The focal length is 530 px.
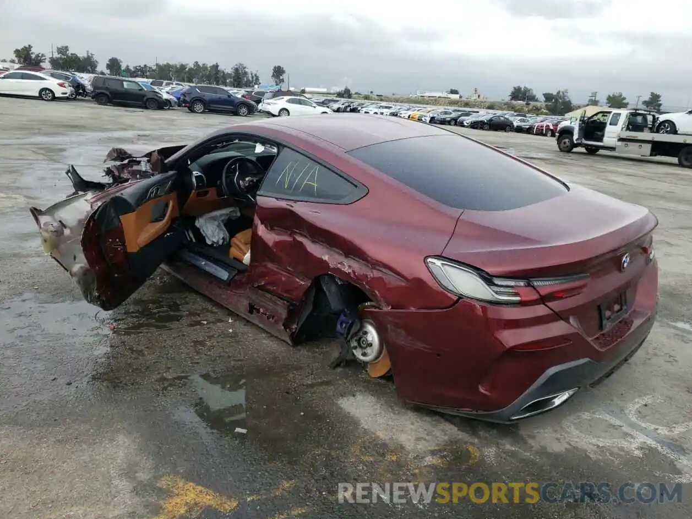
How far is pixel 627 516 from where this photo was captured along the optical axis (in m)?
2.32

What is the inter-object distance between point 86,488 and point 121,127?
18.6m

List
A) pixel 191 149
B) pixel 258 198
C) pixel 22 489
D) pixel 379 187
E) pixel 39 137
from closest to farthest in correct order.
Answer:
1. pixel 22 489
2. pixel 379 187
3. pixel 258 198
4. pixel 191 149
5. pixel 39 137

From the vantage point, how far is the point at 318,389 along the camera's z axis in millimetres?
3153

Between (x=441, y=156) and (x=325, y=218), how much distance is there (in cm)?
87

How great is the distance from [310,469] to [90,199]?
2.41 meters

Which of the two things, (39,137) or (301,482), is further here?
(39,137)

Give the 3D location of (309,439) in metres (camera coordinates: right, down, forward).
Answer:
(-0.19, 0.92, 2.72)

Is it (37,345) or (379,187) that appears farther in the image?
(37,345)

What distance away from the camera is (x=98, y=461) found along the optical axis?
2491mm

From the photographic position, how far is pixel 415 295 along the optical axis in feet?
8.39

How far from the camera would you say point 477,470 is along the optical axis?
2559 mm

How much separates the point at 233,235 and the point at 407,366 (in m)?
2.40

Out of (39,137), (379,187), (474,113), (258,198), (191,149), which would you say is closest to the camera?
(379,187)

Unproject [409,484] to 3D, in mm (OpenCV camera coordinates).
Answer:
(292, 1035, 2459)

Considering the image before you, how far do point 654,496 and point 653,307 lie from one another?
3.58 feet

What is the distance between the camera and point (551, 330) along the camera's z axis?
239cm

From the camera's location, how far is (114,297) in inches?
142

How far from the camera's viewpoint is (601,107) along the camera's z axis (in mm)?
67248

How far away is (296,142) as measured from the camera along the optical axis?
3.36 meters

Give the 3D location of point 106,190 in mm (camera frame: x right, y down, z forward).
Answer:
(-1738, -504, 3879)

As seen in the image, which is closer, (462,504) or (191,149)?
(462,504)

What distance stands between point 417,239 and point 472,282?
1.20 feet
